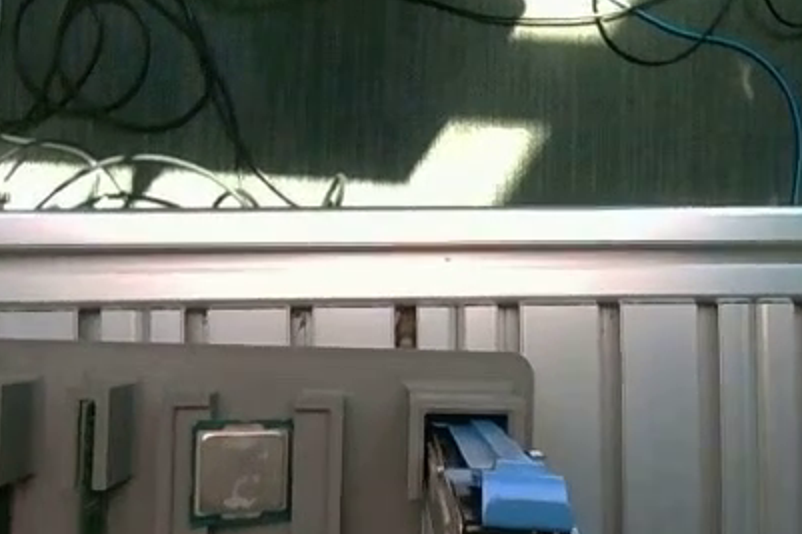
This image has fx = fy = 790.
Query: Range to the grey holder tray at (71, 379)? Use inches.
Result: 11.4 inches.
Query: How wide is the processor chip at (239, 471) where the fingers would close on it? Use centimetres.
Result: 3.4 centimetres.
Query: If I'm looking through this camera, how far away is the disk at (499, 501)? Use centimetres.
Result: 15.7 centimetres.
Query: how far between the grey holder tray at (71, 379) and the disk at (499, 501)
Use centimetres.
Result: 20.1 centimetres.
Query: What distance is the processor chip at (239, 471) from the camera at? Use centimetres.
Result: 28.4 centimetres.
